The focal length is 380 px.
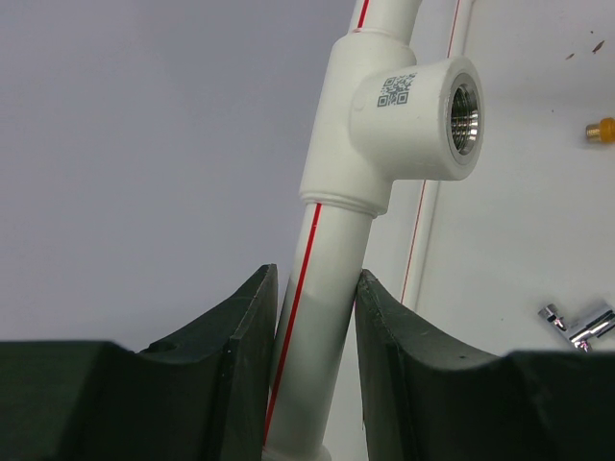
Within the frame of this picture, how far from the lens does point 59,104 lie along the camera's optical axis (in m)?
0.417

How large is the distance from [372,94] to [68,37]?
1.420ft

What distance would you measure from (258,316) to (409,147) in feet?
0.222

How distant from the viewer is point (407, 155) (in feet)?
0.386

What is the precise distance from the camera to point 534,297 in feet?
1.385

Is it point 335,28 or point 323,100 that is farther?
point 335,28

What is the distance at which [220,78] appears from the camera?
0.518 meters

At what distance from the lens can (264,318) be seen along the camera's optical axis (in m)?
0.112

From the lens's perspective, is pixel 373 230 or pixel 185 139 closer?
pixel 185 139

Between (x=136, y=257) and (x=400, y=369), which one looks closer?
(x=400, y=369)

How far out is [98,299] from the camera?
0.514m

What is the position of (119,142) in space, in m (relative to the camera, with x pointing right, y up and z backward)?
(-0.242, 0.111, -0.467)

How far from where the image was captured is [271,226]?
654 millimetres

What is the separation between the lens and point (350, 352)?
58.5cm

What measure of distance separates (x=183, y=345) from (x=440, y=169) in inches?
3.51

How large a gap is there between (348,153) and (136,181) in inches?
17.46

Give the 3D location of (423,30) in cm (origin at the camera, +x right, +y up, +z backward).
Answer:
(19.0, 34.4, -63.7)

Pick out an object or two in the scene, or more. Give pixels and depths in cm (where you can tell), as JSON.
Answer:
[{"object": "tee socket", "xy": [407, 106], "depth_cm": 11.3}, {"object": "silver faucet", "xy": [577, 327], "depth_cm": 37.9}, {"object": "orange-gold faucet", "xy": [601, 130]}, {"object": "white pipe", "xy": [317, 317], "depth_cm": 13.0}]
